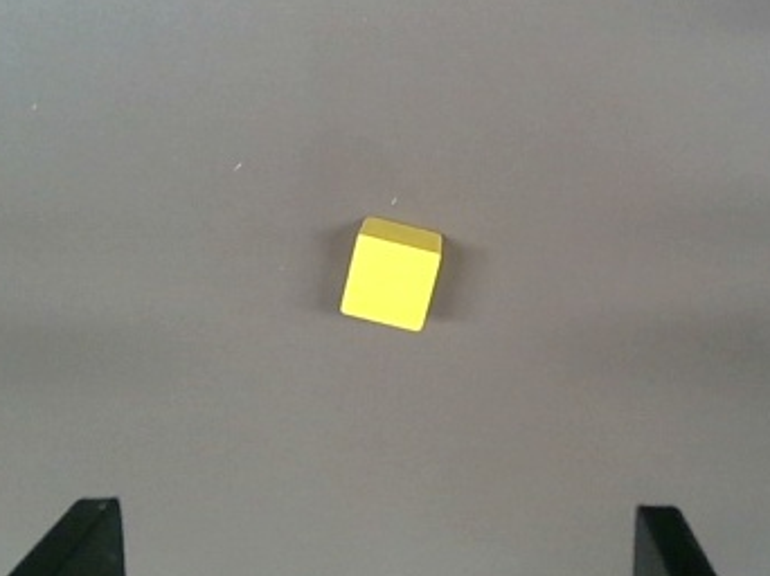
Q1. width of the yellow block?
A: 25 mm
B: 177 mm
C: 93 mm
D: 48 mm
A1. D

